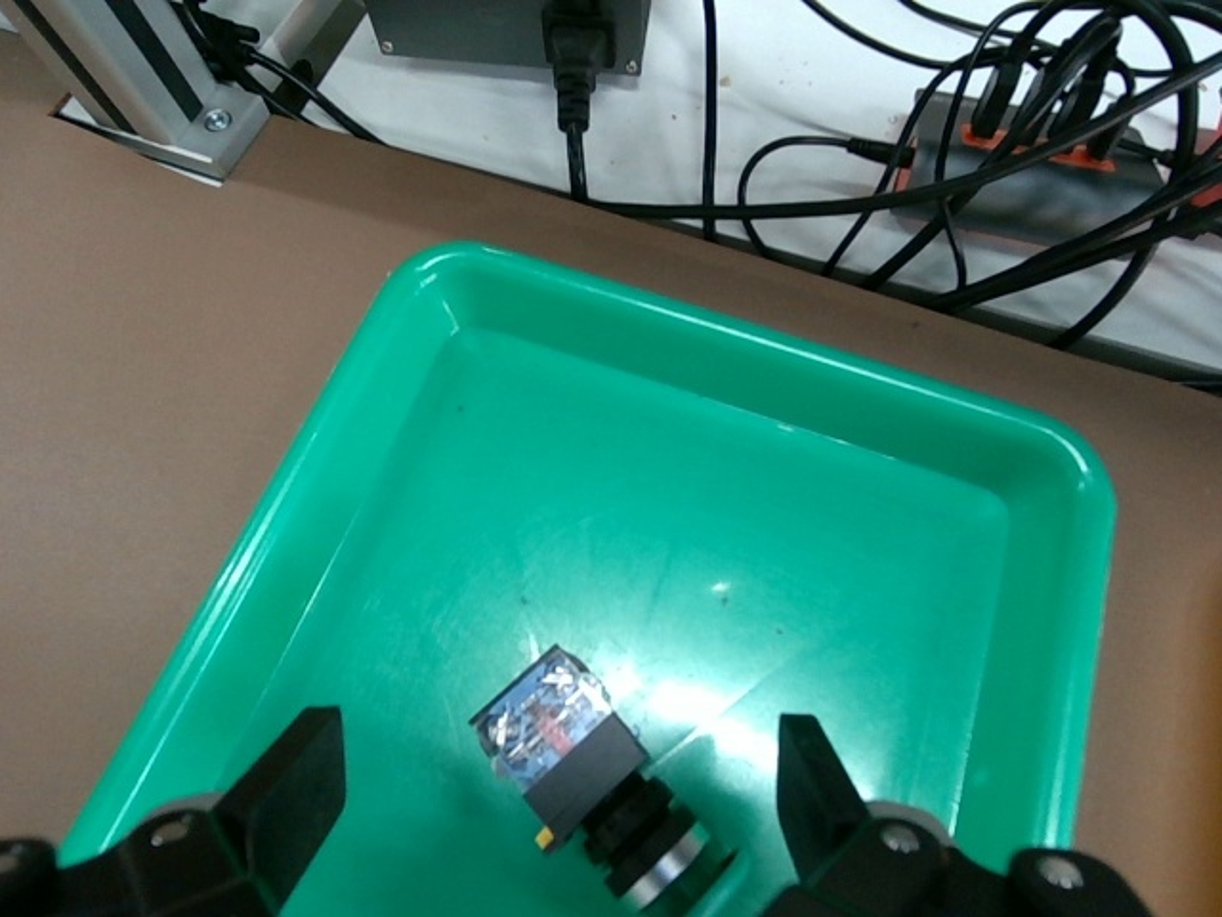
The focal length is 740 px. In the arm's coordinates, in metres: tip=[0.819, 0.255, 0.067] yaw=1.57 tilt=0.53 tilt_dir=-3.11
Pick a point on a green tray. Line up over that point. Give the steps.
Green tray: at (760, 524)
Spot straight below the gripper: (578, 739)
Offset right in the image ≈ 0.060 m
Offset up in the image ≈ 0.070 m
Image right, in the arm's axes = (cos(yaw), sin(yaw)) = (cos(1.57), sin(1.57)) = (0.001, 1.000)
Image up, in the arm's axes = (-sin(yaw), cos(yaw)) = (-1.000, 0.001)
Move = offset right × image right + offset up × image up = 0.060 × (0.001, 1.000) + 0.070 × (-1.000, 0.001) = (-0.070, 0.060) m
New position = tip + move = (0.819, 0.255) + (-0.070, 0.060) = (0.749, 0.315) m
Distance to move = √((-0.070)² + 0.060²) = 0.092 m
Lined up before the move (within 0.02 m)? 0.092 ≥ 0.02, so no
